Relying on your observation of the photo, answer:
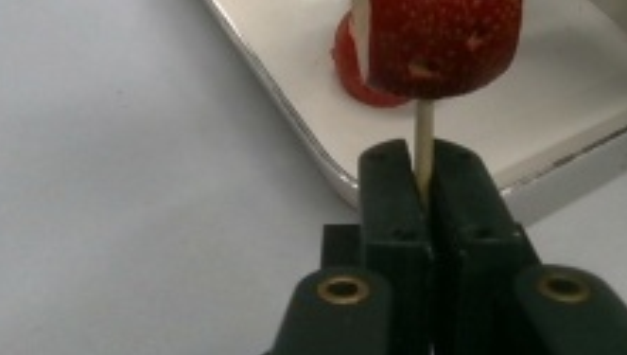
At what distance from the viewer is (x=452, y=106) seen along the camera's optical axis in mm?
183

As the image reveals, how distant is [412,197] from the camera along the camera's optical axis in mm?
82

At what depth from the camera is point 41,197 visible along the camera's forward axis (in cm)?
15.0

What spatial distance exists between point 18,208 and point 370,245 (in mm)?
105

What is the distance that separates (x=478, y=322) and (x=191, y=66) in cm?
13.2

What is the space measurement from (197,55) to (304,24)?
0.036 metres

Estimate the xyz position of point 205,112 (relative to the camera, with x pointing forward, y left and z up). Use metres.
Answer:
(0.172, 0.029, 0.018)

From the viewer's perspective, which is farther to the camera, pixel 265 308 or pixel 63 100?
pixel 63 100

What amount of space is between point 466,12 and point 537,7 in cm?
17.6

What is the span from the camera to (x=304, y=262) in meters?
0.148

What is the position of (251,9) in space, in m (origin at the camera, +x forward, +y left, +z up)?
(0.196, 0.020, 0.053)

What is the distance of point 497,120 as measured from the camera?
182mm

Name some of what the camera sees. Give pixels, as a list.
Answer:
- thin wooden skewer (424, 129)

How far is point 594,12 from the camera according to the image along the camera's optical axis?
22.3cm

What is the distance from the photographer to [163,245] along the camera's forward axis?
14.6 centimetres

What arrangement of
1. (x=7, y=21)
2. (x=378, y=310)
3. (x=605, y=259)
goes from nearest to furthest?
1. (x=378, y=310)
2. (x=605, y=259)
3. (x=7, y=21)

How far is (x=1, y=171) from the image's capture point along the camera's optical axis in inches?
5.98

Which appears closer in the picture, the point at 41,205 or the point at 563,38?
the point at 41,205
